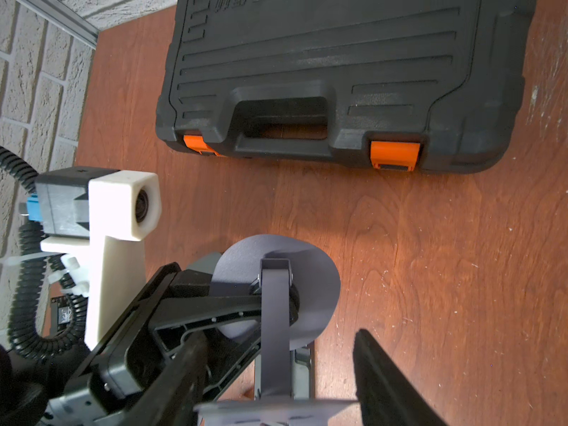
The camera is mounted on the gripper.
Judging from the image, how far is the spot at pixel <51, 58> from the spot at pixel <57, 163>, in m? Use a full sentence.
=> The actual distance between the spot at pixel <51, 58> and the spot at pixel <57, 163> is close to 0.22 m.
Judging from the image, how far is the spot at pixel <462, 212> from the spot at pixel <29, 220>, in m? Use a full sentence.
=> The actual distance between the spot at pixel <462, 212> and the spot at pixel <29, 220> is close to 0.32 m.
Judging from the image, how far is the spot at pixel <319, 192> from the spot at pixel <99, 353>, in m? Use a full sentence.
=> The actual distance between the spot at pixel <319, 192> and the spot at pixel <99, 353> is close to 0.23 m.
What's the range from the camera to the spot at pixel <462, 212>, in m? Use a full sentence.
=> The camera is separated from the spot at pixel <462, 212> by 0.22 m.
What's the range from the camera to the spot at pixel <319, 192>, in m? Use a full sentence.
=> The spot at pixel <319, 192> lies at roughly 0.28 m from the camera.
